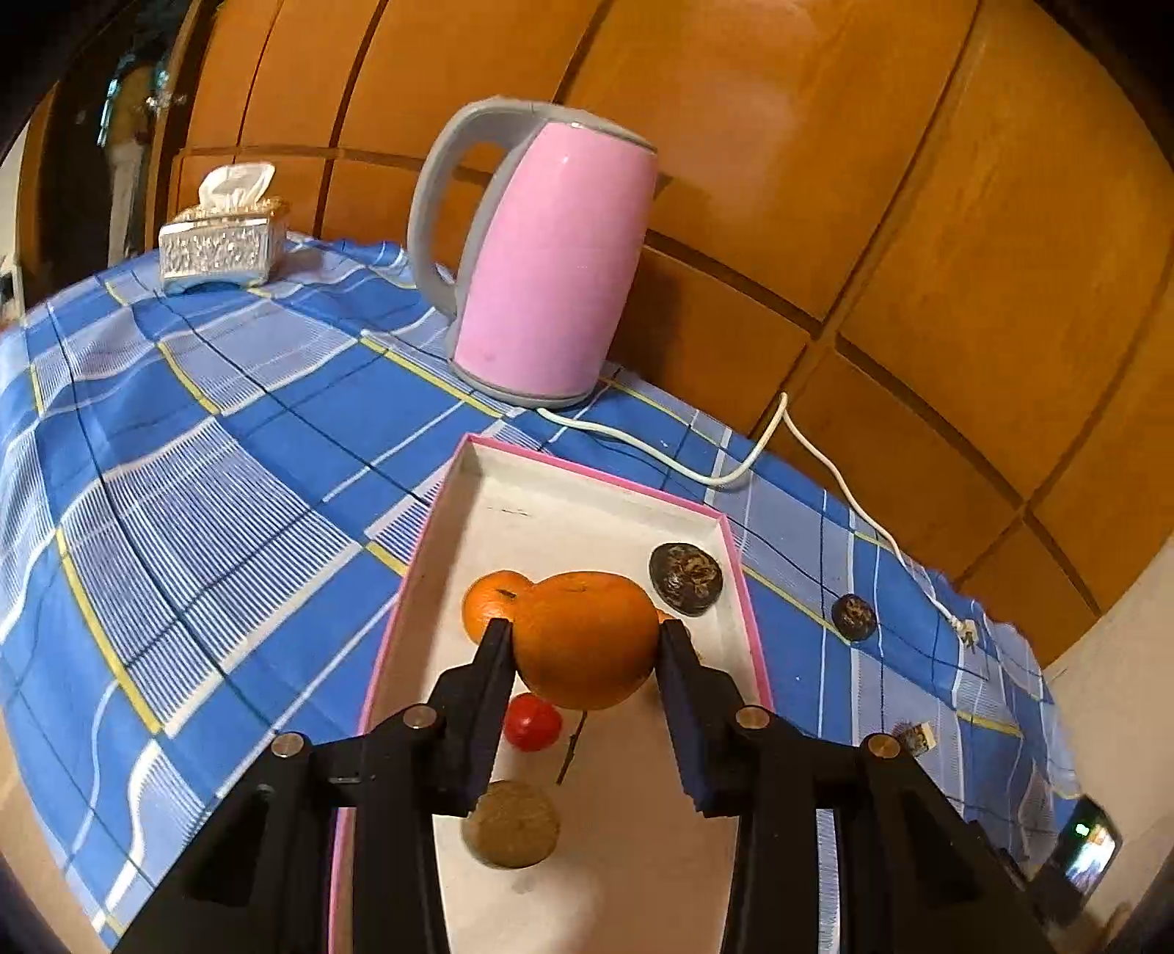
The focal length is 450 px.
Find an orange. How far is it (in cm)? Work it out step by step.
Position in the image: (585, 630)
Edges: (513, 641), (657, 641)
Apparent size = 657 - 513 = 144 px
Actual size ≈ 3.6 cm
Distance = focal length · actual size / apparent size = 450 · 3.6 / 144 = 11.2 cm
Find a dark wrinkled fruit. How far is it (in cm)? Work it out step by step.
Position in the image: (687, 577)
Edges: (656, 547), (712, 603)
Apparent size = √((712 - 656)² + (603 - 547)²) = 79 px
Actual size ≈ 4.9 cm
Distance = focal length · actual size / apparent size = 450 · 4.9 / 79 = 27.9 cm
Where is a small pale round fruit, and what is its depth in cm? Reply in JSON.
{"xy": [511, 829], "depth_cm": 13.1}
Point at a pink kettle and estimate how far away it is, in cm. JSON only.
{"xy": [556, 233], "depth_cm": 27.8}
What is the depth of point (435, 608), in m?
0.21
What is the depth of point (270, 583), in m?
0.19
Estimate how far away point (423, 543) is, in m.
0.21
